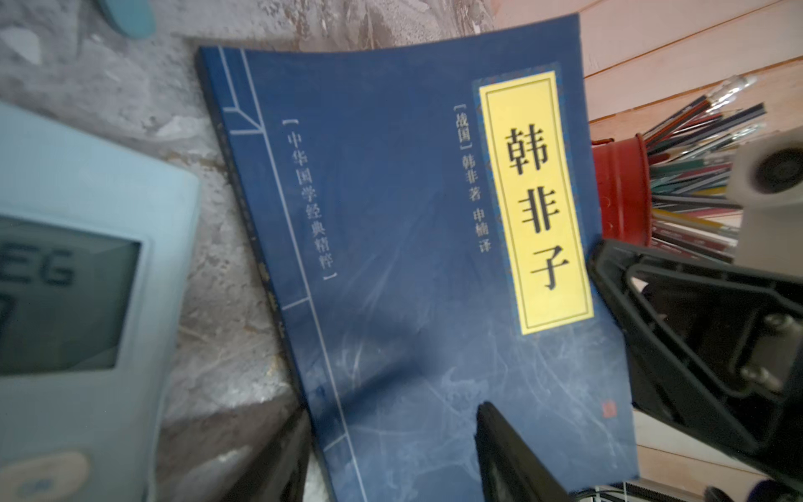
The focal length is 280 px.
(1) Q: in the tool frame, how should the end effector translate to align with the pale calculator located at (87, 260) in cm? Tell me briefly.
Solution: Approximately 5.5 centimetres left and 6.5 centimetres up.
(2) Looking down the gripper's axis, how far ahead of the tips is the blue book located at (413, 260) in cm? Tell me briefly.
Solution: Still 3.0 centimetres.
(3) Determine the left-right offset of the blue book located at (413, 260) from the fingertips. In cm, please. Tell me briefly.
Solution: 0.8 centimetres right.
